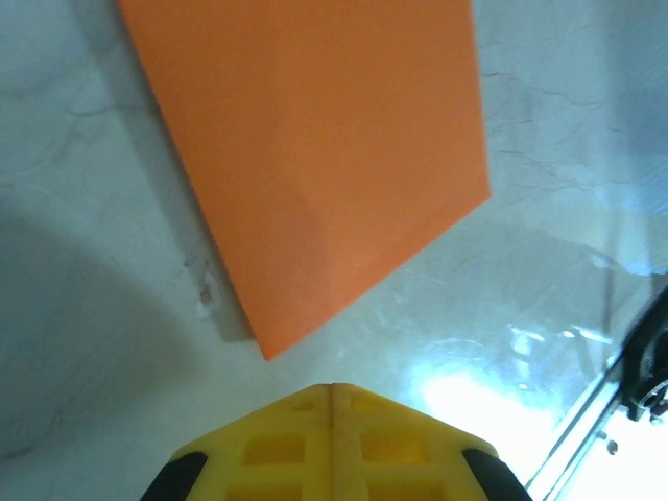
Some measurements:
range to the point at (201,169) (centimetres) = 7.6
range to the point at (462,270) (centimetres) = 13.6
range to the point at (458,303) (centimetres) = 13.8
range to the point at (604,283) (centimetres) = 22.7
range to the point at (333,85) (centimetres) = 9.0
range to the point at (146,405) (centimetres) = 7.8
